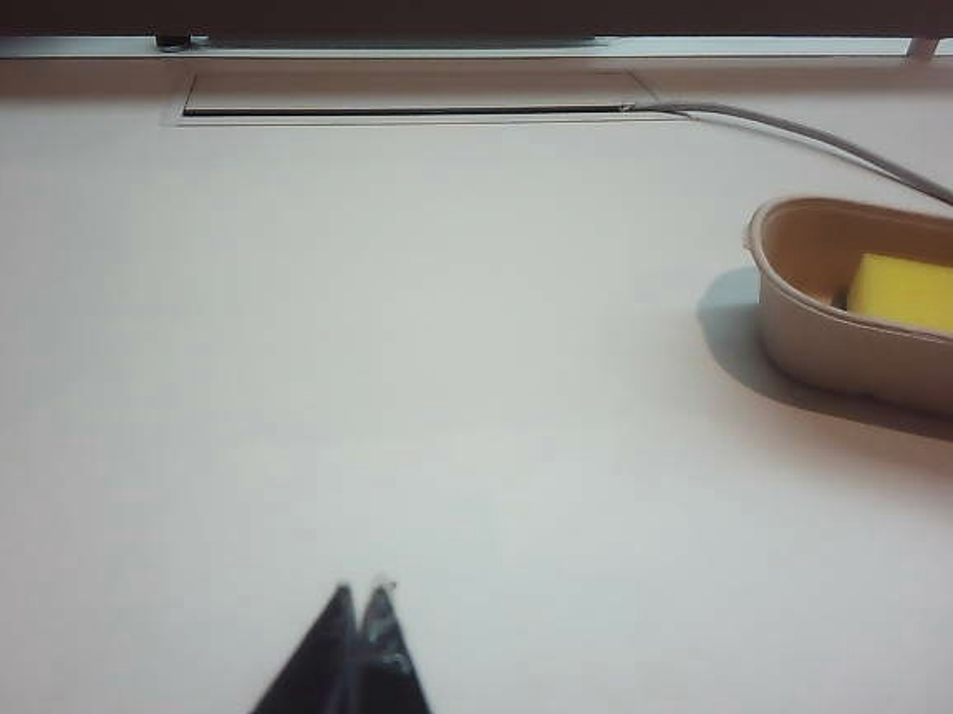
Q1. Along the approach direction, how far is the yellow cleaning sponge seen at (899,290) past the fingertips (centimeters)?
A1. 22.9cm or so.

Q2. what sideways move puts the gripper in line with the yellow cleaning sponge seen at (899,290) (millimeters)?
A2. Roughly 207mm to the right.

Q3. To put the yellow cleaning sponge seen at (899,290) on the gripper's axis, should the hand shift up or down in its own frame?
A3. Go down.

